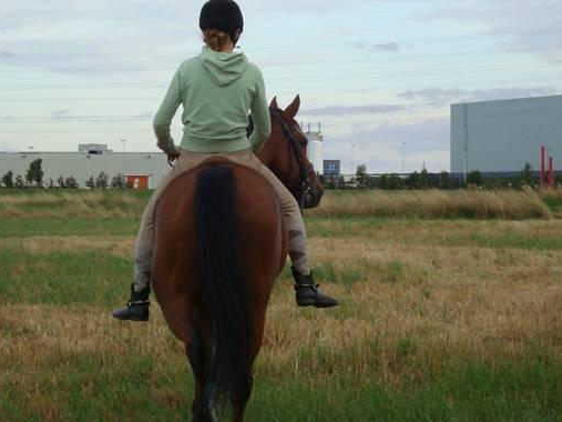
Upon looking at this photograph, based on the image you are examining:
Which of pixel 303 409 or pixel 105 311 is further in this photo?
pixel 105 311

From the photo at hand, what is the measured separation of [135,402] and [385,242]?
46.6 ft

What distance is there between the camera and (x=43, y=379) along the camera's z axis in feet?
22.6

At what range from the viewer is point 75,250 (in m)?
18.1

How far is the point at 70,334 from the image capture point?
8683mm

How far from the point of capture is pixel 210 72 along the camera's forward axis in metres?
5.35

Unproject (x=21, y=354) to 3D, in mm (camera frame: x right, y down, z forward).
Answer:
(-2205, 1220, 7726)

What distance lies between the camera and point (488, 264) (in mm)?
14686

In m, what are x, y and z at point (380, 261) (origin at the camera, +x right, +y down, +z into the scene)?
(1.62, 0.82, 14.76)

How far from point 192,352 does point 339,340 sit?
3235 mm

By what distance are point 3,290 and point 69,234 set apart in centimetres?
1363

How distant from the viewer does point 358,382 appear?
665 cm

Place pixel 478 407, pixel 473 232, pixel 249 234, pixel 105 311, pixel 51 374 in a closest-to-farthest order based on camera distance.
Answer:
pixel 249 234 → pixel 478 407 → pixel 51 374 → pixel 105 311 → pixel 473 232

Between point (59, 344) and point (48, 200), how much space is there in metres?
34.5

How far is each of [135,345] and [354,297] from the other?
3509mm

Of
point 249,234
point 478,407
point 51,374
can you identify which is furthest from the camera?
point 51,374

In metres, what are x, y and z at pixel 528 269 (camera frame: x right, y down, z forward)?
(3.77, 0.89, 13.87)

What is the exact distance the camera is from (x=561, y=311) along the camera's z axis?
9703mm

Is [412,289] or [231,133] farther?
[412,289]

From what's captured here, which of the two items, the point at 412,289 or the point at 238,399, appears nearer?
the point at 238,399

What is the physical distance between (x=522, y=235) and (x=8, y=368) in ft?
54.5

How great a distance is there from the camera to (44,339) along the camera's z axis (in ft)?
27.7

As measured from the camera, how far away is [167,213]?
492cm
